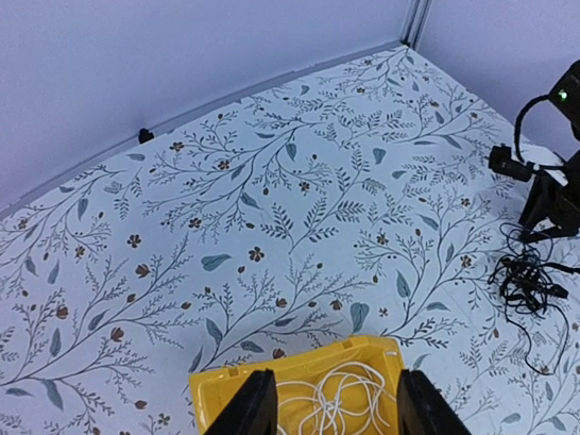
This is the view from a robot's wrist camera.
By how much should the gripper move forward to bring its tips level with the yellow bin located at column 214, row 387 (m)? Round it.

0.09

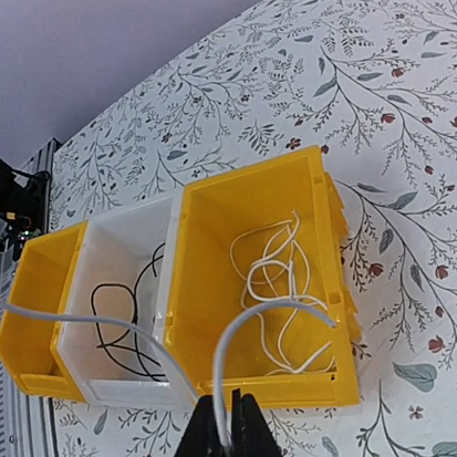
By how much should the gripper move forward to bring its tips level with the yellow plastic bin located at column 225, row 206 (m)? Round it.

0.24

